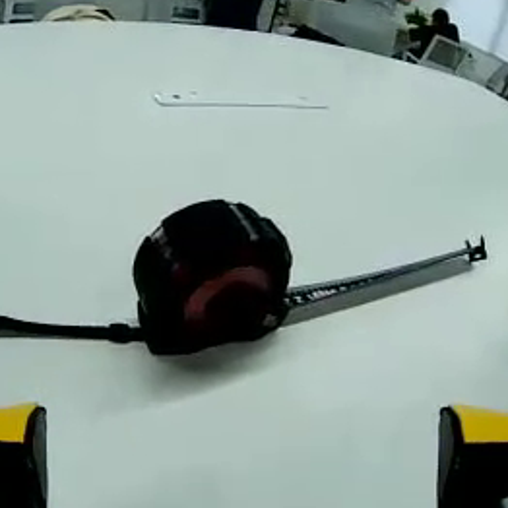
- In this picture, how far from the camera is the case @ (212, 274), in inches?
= 7.6
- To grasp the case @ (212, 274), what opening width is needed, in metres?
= 0.085
